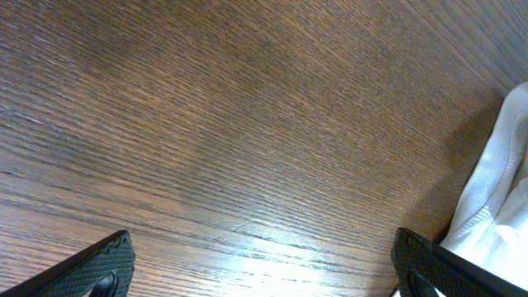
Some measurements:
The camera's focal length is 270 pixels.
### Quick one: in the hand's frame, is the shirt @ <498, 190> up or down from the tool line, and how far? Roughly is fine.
4 centimetres down

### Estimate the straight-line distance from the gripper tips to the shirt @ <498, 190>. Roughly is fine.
about 19 centimetres

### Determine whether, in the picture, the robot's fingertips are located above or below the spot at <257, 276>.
above

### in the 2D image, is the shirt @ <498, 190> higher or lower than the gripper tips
higher

